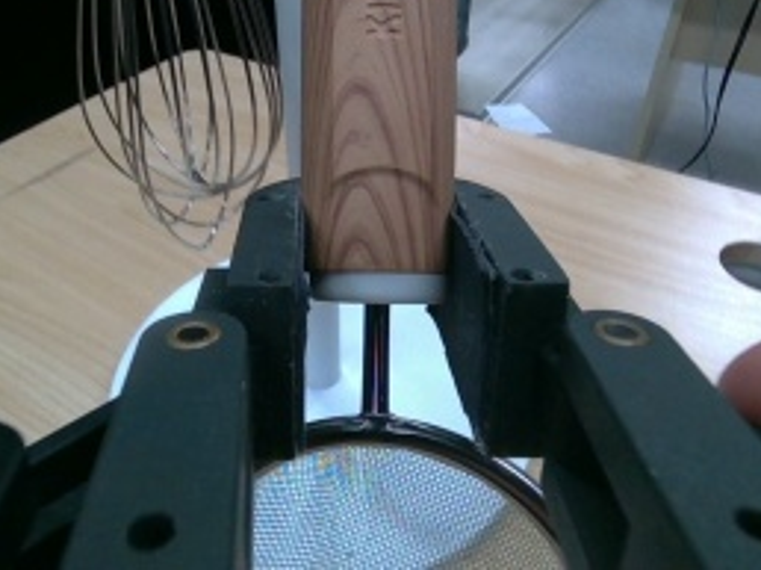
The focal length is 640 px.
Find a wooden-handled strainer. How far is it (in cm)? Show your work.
Position in the image: (376, 54)
Edge pixels: (302, 82), (455, 82)
Apparent span = 455 - 302 = 153 px
True span ≈ 2.4 cm
Depth = focal length · true span / apparent span = 640 · 2.4 / 153 = 10.0 cm
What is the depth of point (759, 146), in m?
1.79
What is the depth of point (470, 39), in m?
2.44
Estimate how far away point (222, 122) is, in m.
0.55
